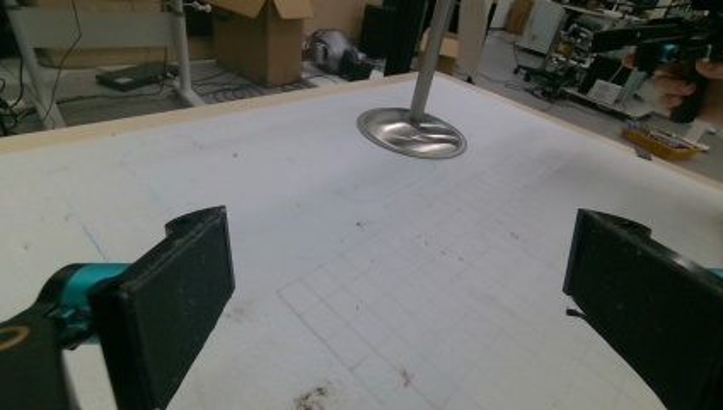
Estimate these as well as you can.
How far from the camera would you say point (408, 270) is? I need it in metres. 0.284 m
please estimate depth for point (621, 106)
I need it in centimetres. 312.3 cm
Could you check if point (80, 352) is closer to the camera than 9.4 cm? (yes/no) No
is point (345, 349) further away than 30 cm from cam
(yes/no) No
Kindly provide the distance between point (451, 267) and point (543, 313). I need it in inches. 2.9 in
